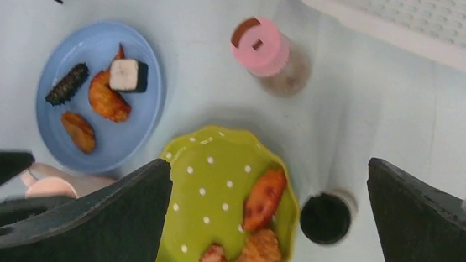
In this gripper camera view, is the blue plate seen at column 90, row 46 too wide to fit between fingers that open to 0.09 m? Yes
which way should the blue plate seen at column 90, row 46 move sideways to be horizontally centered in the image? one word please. right
